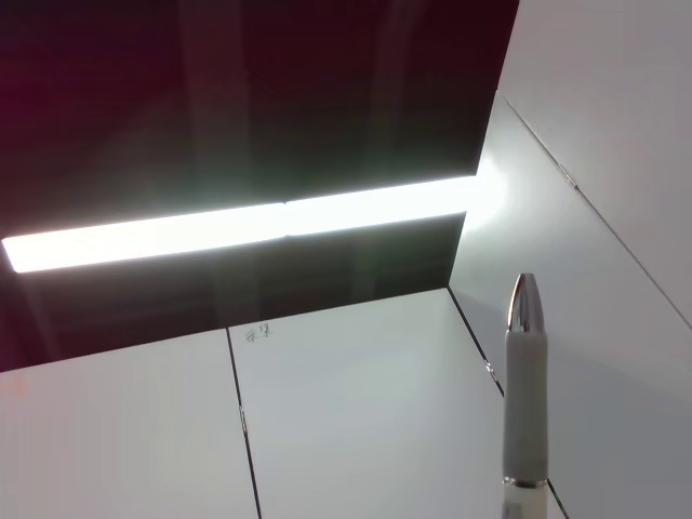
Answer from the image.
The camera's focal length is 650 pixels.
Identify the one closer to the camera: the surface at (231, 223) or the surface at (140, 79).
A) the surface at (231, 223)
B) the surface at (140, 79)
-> B
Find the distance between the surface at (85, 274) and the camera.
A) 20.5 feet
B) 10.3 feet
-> B
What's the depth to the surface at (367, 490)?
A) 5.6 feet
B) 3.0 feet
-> B
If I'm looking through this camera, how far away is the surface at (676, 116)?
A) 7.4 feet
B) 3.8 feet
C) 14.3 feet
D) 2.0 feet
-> D
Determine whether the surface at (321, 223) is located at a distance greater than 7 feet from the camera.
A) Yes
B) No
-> A
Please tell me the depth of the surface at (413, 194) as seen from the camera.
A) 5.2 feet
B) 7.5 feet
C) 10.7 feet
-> C
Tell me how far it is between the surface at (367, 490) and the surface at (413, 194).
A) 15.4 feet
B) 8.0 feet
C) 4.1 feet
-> B
